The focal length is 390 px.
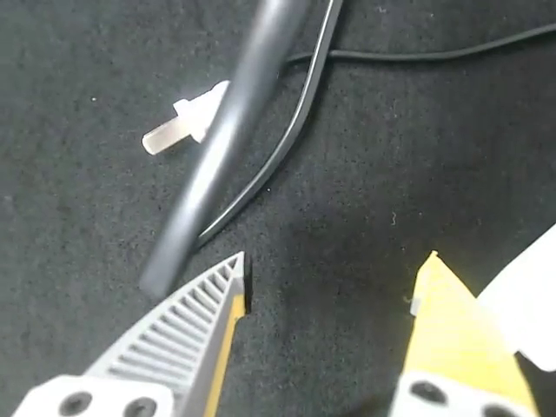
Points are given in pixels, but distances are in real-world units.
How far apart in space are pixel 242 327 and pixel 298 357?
0.93 inches

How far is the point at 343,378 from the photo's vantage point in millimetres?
147

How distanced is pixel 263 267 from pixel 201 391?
68mm

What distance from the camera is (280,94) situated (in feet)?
0.48

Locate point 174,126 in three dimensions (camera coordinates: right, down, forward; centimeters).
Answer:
(-3.1, -2.6, 13.0)

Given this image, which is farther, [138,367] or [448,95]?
[448,95]

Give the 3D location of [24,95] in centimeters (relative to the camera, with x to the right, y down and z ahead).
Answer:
(-9.4, -4.2, 15.3)

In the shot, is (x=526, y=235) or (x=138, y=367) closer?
(x=138, y=367)

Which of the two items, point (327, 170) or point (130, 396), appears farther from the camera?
point (327, 170)

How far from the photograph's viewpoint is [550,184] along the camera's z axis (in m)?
0.14

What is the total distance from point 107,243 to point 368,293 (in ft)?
0.33

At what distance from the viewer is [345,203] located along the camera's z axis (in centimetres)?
14.5

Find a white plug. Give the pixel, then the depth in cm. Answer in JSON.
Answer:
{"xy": [178, 129], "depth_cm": 13.1}

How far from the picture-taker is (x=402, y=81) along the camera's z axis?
143 mm

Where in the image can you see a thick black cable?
[228, 142]

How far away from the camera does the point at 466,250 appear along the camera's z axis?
0.469 ft

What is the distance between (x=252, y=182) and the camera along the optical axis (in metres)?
0.15

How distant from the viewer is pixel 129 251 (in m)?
0.15

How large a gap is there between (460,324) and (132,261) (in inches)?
4.45
